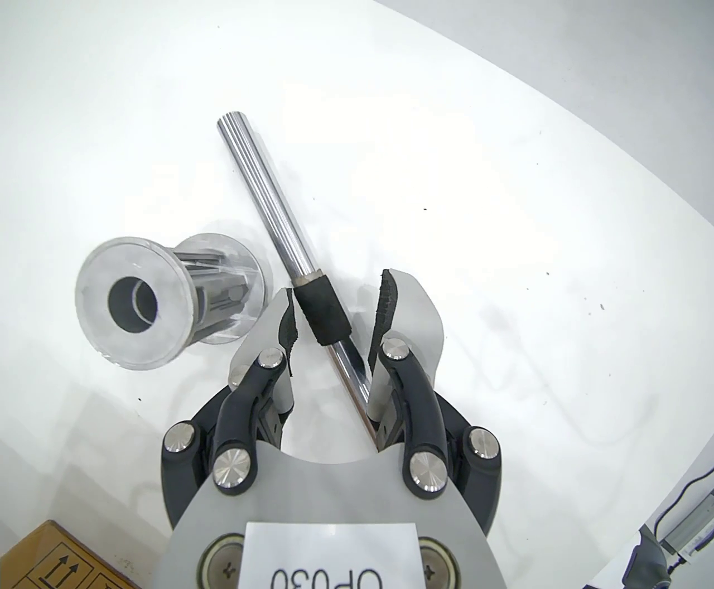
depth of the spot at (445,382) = 21.7 in
